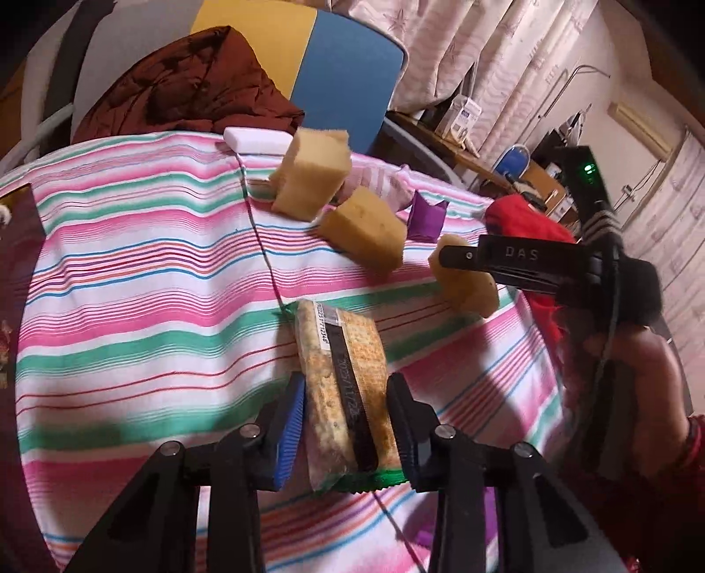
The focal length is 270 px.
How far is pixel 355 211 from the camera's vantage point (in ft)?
0.69

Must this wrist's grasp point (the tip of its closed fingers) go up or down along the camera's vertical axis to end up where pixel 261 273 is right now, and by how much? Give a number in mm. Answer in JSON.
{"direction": "up", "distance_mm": 60}

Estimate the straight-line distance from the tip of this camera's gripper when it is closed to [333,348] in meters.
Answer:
0.02

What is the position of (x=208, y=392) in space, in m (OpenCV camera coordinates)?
(-0.073, 0.043, 0.125)

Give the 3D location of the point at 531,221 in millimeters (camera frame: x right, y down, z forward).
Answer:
(324, -157, 380)

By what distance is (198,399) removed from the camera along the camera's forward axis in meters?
0.12

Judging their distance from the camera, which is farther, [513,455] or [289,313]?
[289,313]

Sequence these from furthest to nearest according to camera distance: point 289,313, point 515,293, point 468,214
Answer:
1. point 468,214
2. point 515,293
3. point 289,313

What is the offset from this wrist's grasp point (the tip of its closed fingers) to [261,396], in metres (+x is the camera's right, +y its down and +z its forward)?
(-0.044, 0.010, 0.000)

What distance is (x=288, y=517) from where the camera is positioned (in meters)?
0.10

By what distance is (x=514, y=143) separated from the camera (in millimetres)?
1319

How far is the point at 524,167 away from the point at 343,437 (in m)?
2.37

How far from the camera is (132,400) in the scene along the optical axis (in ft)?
0.32

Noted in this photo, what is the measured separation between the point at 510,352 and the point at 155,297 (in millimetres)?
312

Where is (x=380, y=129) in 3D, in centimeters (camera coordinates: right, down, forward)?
(12.9, -69.3, 87.1)

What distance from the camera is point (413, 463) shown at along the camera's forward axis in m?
0.07

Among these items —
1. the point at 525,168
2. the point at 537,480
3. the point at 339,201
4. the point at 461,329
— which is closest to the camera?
the point at 537,480

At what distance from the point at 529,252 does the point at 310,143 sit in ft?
0.58

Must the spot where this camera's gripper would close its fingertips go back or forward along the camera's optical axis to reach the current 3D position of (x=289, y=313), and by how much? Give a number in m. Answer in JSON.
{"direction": "forward", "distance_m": 0.033}

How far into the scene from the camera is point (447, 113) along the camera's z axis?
89.7cm

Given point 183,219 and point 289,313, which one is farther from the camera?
point 183,219

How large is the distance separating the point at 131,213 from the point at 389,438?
244 millimetres

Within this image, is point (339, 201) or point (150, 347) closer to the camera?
point (150, 347)

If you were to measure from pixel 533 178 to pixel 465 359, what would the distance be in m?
2.33

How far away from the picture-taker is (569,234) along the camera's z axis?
1.131 ft

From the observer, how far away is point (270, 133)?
29.9 cm
